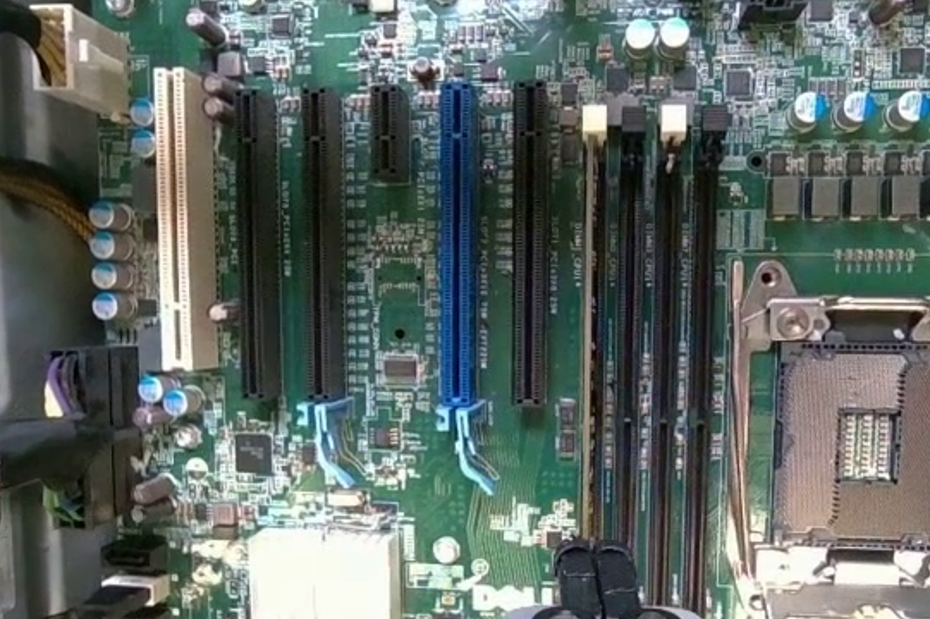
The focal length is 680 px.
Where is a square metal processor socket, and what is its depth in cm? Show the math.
Position in the image: (870, 432)
Opposite edges: (864, 546), (875, 345)
Apparent size = sqrt((875 - 864)**2 + (546 - 345)**2) = 201 px
Physical size ~ 5.7 cm
Depth = focal length * physical size / apparent size = 680 * 5.7 / 201 = 19.3 cm
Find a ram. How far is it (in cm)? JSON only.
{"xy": [595, 329], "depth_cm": 19.5}
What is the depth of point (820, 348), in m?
0.19
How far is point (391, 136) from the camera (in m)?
0.19
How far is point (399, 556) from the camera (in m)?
0.21
